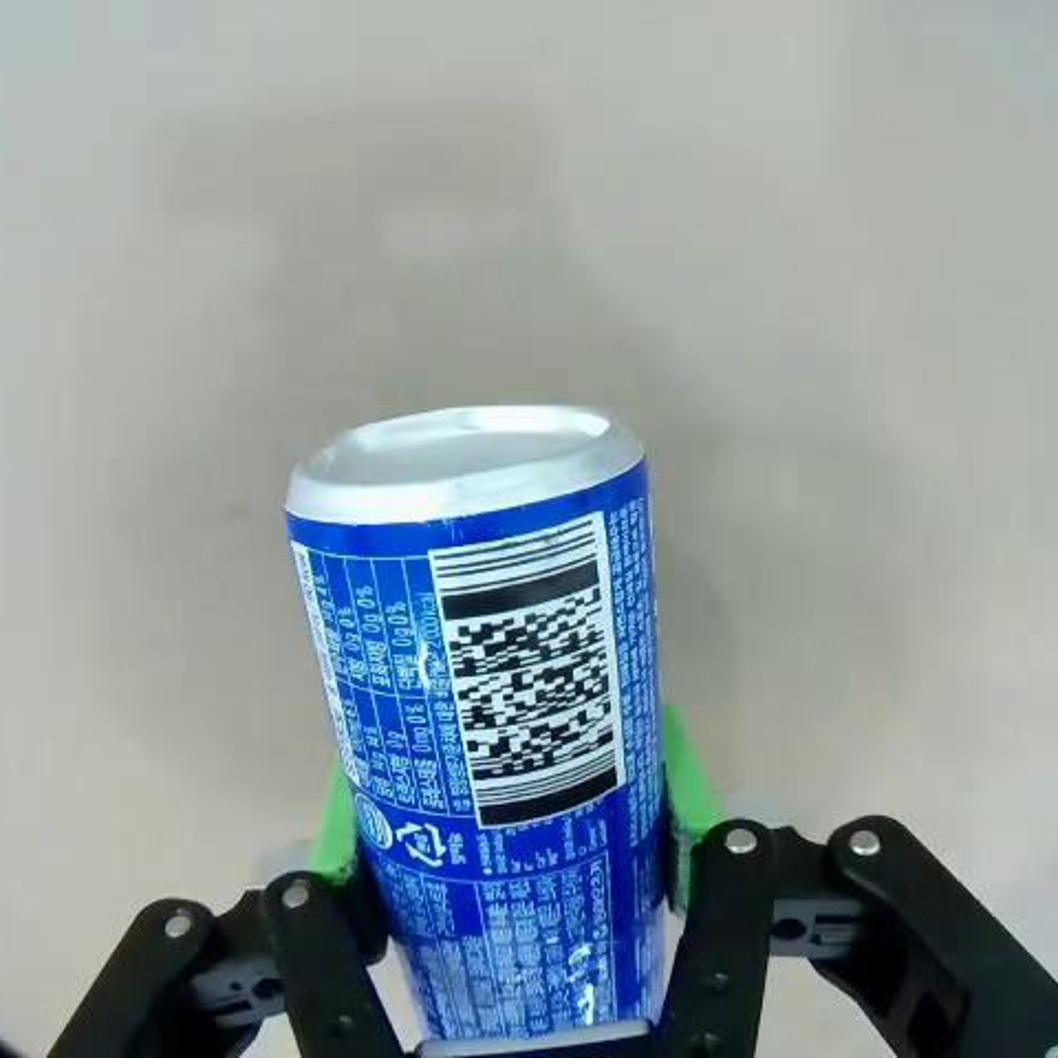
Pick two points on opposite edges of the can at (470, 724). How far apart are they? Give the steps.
Real size ~ 4.6 cm
Edge pixels: (336, 734), (659, 710)
Apparent size = sqrt((659 - 336)**2 + (734 - 710)**2) = 324 px
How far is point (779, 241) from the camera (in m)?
0.15
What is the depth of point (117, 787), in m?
0.20
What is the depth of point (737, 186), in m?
0.15
